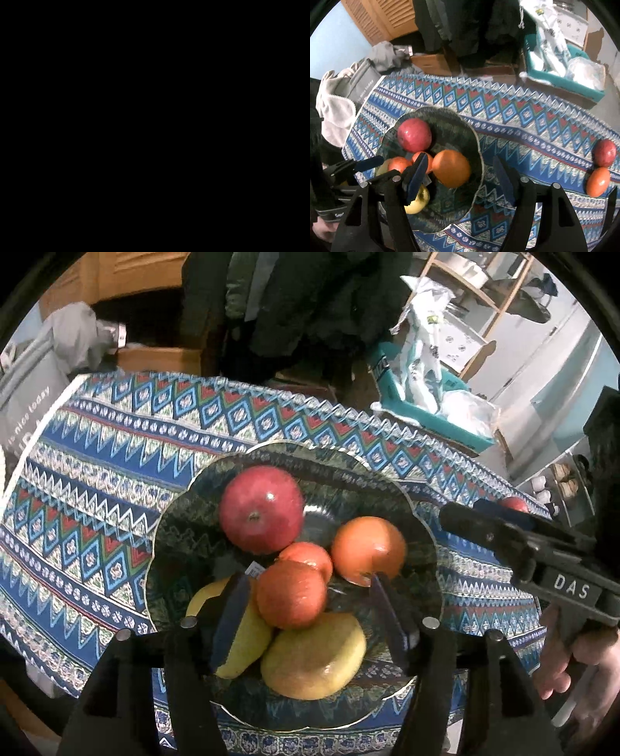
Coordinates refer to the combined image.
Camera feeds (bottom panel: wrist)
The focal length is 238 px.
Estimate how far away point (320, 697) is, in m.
0.12
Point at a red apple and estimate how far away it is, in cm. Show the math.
Pixel: (262, 509)
Edges: (262, 464), (262, 555)
Apparent size = 555 - 464 = 91 px
Actual size ~ 7.0 cm
Distance from the camera = focal length * actual size / apparent size = 238 * 7.0 / 91 = 18.3 cm
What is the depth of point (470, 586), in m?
0.26
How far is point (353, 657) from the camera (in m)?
0.14
